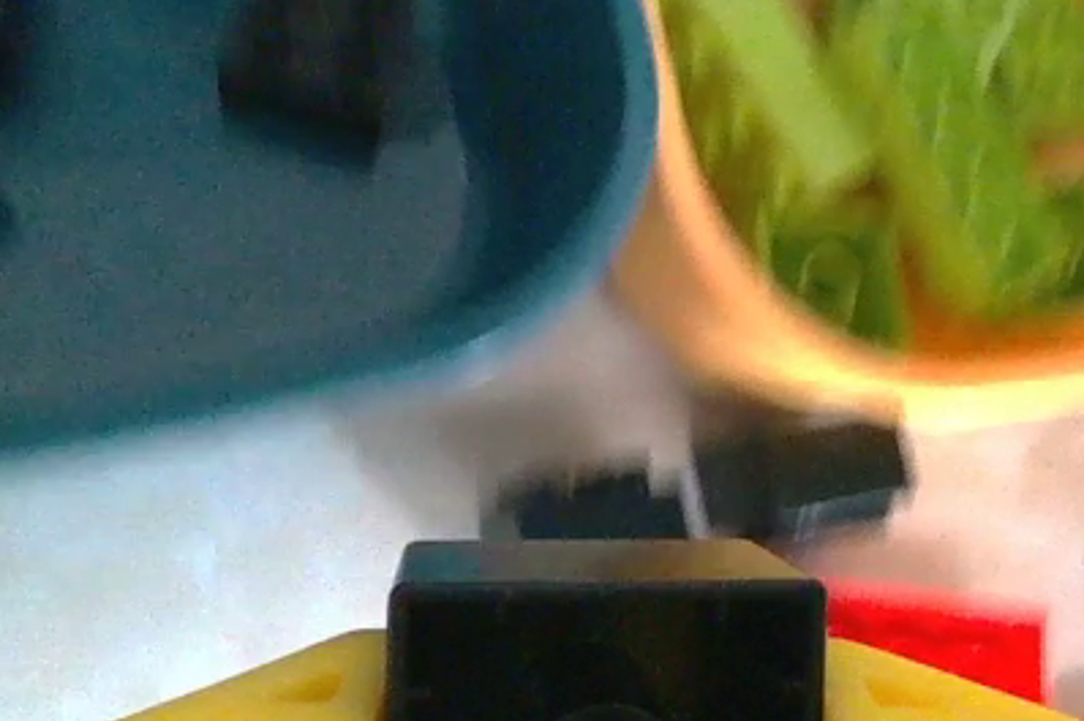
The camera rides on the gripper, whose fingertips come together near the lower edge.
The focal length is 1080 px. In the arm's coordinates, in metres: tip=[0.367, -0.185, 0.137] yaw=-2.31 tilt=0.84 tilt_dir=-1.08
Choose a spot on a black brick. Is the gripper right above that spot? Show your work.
Black brick: pixel (600, 510)
Going straight down, the gripper lands at: (601, 693)
Error right in the picture ≈ 0.031 m
Error up in the picture ≈ 0.027 m
Picture right, in the arm's axes = (cos(yaw), sin(yaw)) = (cos(-2.31), sin(-2.31)) = (-0.674, -0.739)
Picture up, in the arm's axes = (-sin(yaw), cos(yaw)) = (0.739, -0.674)
Move = error right · picture right + error up · picture up = 0.031 · (-0.674, -0.739) + 0.027 · (0.739, -0.674) = (-0.001, -0.041) m
Goal = tip + move = (0.367, -0.185) + (-0.001, -0.041) = (0.366, -0.226) m
Length of the move = √((-0.001)² + (-0.041)²) = 0.041 m
Lined up (within 0.02 m)? 0.041 ≥ 0.02, so no
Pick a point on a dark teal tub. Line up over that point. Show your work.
Dark teal tub: pixel (570, 186)
Going straight down, the gripper lands at: (601, 693)
Error right in the picture ≈ 0.016 m (as if seen from straight overhead; perspective puts the point's pixel left of the landing spot)
Error up in the picture ≈ 0.076 m
Picture right, in the arm's axes = (cos(yaw), sin(yaw)) = (cos(-2.31), sin(-2.31)) = (-0.674, -0.739)
Picture up, in the arm's axes = (-sin(yaw), cos(yaw)) = (0.739, -0.674)
Move = error right · picture right + error up · picture up = 0.016 · (-0.674, -0.739) + 0.076 · (0.739, -0.674) = (0.045, -0.063) m
Goal = tip + move = (0.367, -0.185) + (0.045, -0.063) = (0.412, -0.248) m
Length of the move = √(0.045² + (-0.063)²) = 0.077 m
Lined up before the move (within 0.02 m)? 0.077 ≥ 0.02, so no
